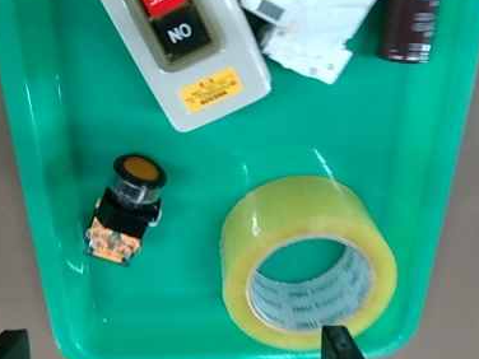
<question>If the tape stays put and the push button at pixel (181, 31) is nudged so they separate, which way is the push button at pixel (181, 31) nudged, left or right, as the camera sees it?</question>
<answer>Left.</answer>
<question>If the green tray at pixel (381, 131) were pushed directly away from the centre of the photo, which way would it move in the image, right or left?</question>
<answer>Right.</answer>
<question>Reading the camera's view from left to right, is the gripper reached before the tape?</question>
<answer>Yes.</answer>
